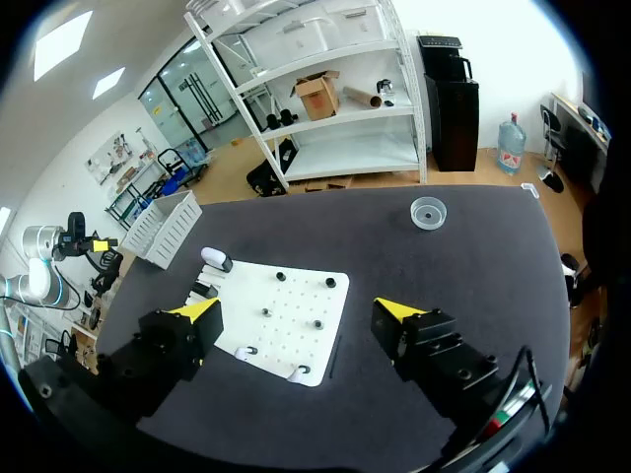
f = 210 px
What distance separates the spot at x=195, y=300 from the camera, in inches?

14 inches

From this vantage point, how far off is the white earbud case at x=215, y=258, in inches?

13 inches

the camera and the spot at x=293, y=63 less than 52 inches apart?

yes

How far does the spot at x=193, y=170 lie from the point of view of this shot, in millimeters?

2968 millimeters

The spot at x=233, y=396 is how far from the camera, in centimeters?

21 centimeters

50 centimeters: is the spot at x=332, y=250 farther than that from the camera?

no

